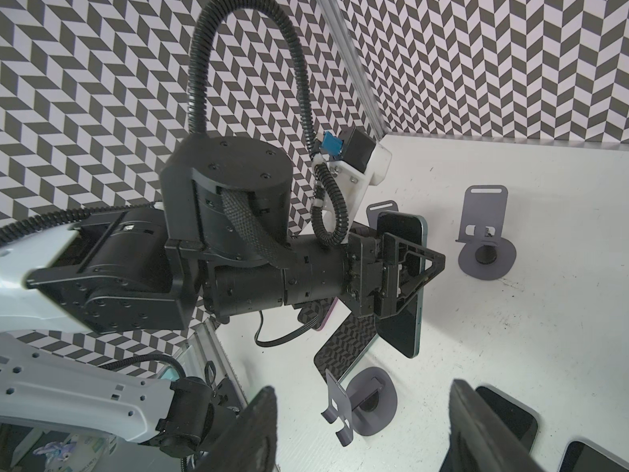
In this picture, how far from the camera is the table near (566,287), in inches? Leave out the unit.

12.2

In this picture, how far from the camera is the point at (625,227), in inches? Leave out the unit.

12.1

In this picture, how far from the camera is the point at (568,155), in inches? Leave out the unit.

16.3

